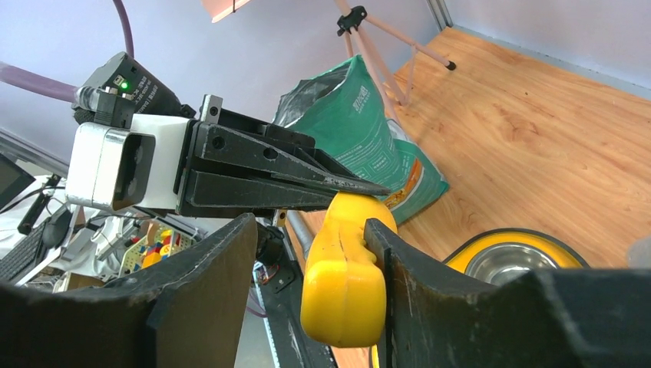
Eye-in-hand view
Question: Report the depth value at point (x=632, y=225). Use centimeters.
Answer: 46.9 cm

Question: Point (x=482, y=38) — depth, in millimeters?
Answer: 838 mm

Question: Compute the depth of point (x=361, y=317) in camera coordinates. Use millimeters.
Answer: 96 mm

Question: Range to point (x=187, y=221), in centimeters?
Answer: 107.4 cm

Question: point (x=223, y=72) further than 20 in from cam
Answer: Yep

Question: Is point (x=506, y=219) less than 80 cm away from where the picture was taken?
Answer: Yep

